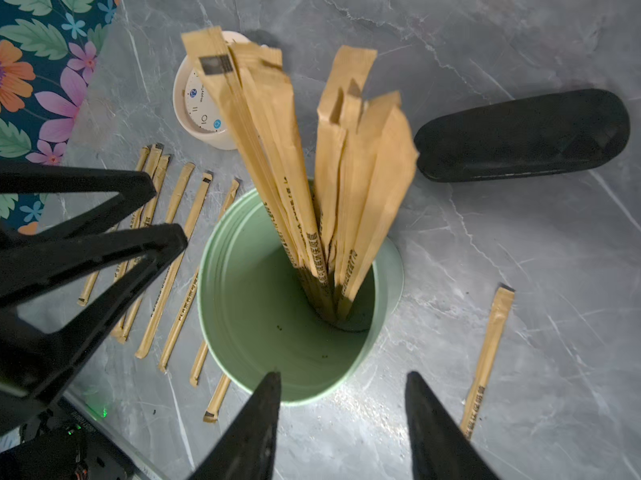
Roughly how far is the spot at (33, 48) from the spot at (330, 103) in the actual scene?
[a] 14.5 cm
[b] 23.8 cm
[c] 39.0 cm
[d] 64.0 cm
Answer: d
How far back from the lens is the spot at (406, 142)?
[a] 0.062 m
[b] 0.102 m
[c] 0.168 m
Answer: a
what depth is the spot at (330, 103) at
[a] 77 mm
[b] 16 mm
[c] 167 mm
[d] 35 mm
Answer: a
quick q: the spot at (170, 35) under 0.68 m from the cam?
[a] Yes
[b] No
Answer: a
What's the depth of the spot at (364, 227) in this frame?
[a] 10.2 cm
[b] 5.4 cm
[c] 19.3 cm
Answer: a
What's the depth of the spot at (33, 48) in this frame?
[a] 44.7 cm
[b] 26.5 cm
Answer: a
